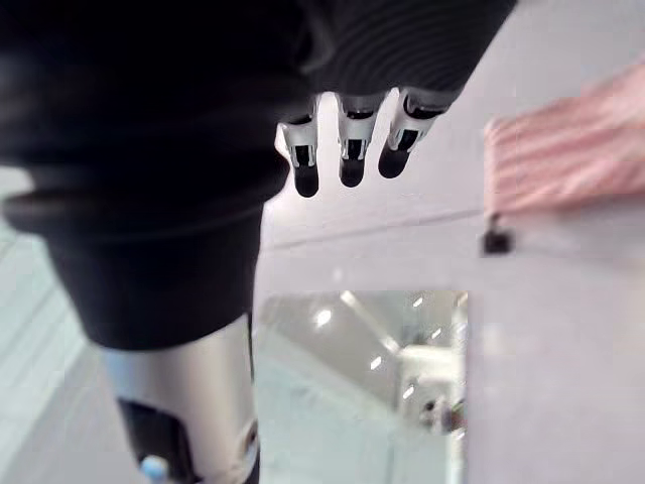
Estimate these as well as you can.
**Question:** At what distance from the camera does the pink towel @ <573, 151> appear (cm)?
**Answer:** 61.7 centimeters

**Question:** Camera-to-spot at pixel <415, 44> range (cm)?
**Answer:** 8.9 centimeters

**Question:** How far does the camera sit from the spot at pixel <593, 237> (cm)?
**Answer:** 59.0 centimeters

